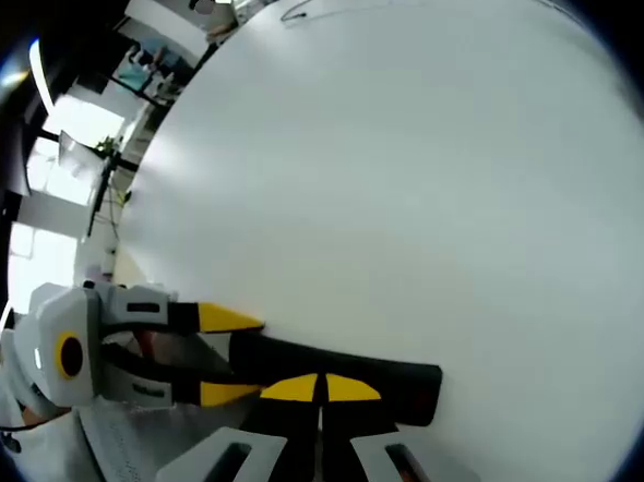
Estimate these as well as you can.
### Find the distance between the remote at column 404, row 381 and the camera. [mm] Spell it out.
ninety-nine millimetres

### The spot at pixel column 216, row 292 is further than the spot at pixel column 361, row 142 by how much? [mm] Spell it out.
thirty millimetres

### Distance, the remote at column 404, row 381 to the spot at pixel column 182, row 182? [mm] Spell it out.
three hundred seventy-two millimetres

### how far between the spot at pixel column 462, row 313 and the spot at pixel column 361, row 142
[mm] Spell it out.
one hundred forty-three millimetres

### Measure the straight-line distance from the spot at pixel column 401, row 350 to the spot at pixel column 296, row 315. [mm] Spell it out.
seventy-seven millimetres

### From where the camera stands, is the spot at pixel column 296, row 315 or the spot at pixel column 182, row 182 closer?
the spot at pixel column 296, row 315

